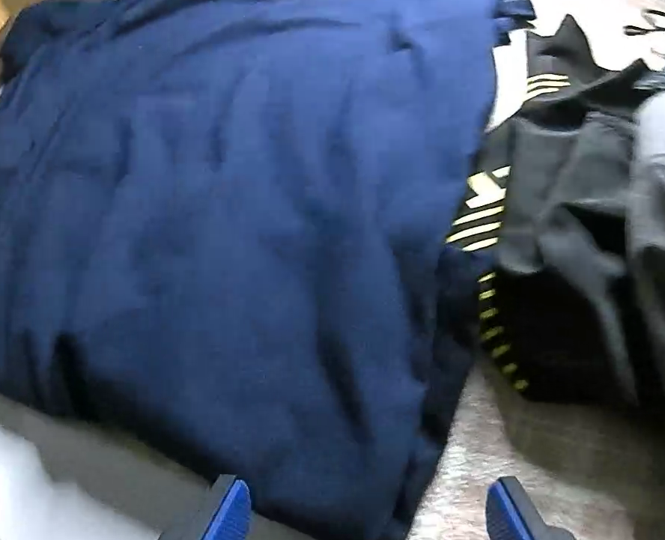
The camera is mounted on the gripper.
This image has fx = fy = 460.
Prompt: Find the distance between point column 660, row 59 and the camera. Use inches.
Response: 9.0 in

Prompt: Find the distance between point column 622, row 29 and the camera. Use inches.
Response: 9.8 in

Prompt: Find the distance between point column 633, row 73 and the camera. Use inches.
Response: 6.3 in

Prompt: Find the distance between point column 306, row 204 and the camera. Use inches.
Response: 6.1 in

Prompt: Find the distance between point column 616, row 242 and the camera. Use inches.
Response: 4.7 in

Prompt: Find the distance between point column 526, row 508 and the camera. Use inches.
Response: 3.2 in

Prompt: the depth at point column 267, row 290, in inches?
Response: 5.5 in

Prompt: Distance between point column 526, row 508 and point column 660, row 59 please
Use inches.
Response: 11.8 in

